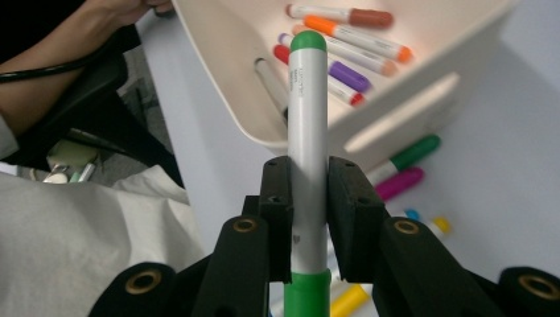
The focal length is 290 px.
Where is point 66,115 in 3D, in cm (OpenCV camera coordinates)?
(-32.7, -6.6, 43.8)

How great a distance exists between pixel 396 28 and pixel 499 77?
0.11m

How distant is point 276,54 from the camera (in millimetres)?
348

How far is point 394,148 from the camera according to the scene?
0.25m

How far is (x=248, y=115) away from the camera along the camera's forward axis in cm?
21.0

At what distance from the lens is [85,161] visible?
143.9 centimetres

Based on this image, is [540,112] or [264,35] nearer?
[540,112]

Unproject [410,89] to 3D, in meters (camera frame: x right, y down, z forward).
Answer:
(0.072, -0.038, 0.158)

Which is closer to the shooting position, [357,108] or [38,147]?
[357,108]

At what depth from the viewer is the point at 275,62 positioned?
13.95 inches

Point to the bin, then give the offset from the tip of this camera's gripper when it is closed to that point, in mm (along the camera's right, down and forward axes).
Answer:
[403, 119], offset (77, -34, 87)

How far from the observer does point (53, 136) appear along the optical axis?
18.13 inches

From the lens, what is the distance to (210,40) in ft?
0.88

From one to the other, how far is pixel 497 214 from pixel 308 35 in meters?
0.23

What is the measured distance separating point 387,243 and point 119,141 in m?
0.60

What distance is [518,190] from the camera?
234mm

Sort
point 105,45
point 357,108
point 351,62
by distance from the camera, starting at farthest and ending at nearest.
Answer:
point 105,45
point 351,62
point 357,108

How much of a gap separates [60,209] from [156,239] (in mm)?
126
